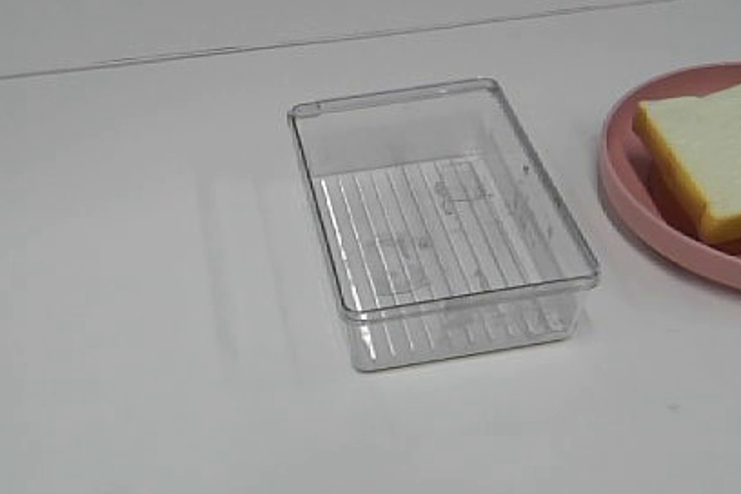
Prompt: How wide should I open the fingers to get around the tray located at (x=440, y=222)?
Response: 14.0 cm

Prompt: Please report the distance between the lens and the tray located at (x=440, y=222).
Response: 55.4 cm

